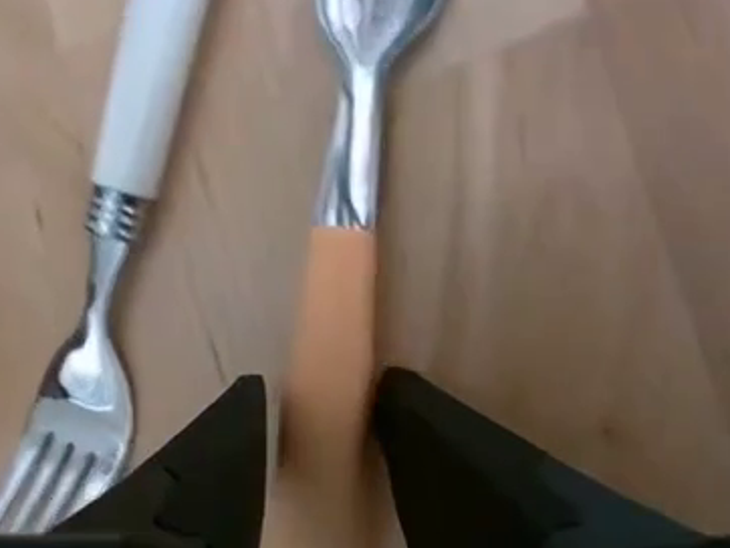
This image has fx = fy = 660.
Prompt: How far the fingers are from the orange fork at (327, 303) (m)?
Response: 0.027

